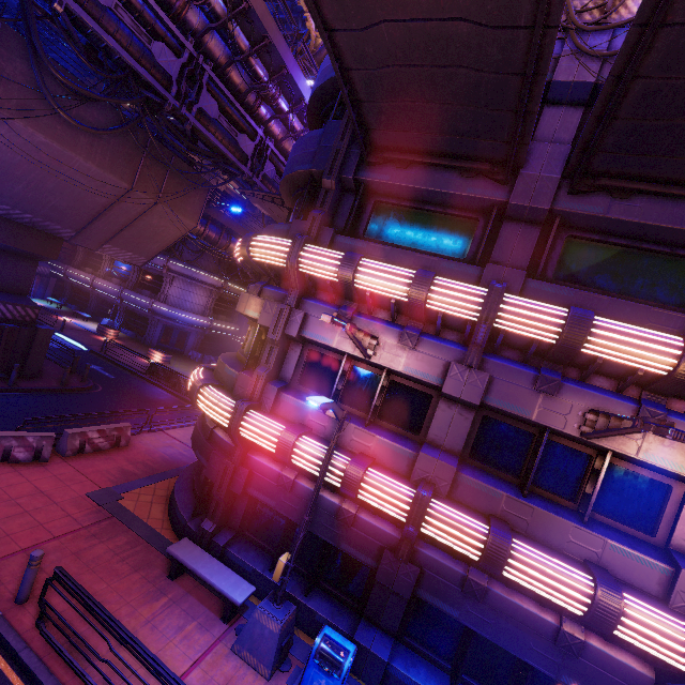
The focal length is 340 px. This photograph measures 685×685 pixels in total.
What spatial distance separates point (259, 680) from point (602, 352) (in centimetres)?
967

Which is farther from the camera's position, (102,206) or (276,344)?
(102,206)

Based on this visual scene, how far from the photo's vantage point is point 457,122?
7457 millimetres

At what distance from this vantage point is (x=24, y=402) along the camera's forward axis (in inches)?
611

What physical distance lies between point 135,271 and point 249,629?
1533 inches

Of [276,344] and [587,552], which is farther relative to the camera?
[276,344]

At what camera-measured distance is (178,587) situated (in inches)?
343

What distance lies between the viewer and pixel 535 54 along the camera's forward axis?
5.25 meters

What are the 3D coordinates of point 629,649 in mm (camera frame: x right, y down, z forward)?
(5552, 5924, 6617)

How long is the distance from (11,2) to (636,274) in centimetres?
3937

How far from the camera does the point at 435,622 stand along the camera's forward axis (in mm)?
8320

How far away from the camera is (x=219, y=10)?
13.4 metres

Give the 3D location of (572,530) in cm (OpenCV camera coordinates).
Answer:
(470, 385, 701)

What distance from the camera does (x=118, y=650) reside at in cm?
684

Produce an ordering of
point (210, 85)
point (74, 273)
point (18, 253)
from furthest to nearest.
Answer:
point (74, 273), point (18, 253), point (210, 85)

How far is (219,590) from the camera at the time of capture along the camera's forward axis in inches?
323

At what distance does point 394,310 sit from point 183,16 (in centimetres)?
1486

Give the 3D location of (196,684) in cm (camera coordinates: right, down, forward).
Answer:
(-287, 672, 673)

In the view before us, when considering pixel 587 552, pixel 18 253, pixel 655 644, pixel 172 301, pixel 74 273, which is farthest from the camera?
pixel 74 273

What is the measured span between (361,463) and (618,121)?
327 inches

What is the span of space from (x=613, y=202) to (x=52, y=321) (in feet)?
133

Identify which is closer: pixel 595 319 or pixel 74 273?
pixel 595 319

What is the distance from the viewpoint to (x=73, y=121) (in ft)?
38.9
